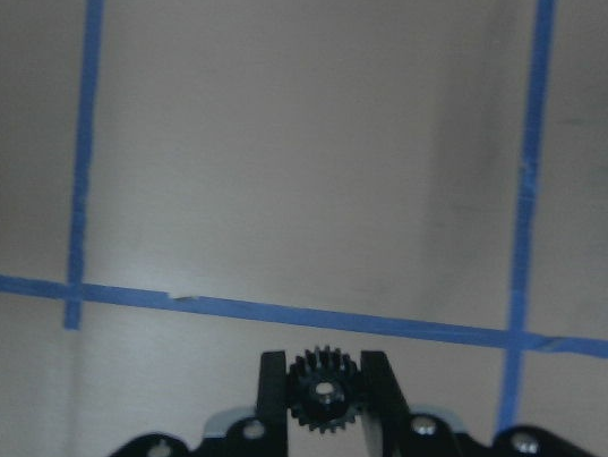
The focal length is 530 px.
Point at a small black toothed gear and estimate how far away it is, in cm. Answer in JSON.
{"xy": [325, 399], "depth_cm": 13.4}
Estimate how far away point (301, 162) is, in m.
0.28
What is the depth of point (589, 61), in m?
0.26
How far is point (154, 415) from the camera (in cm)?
28.7
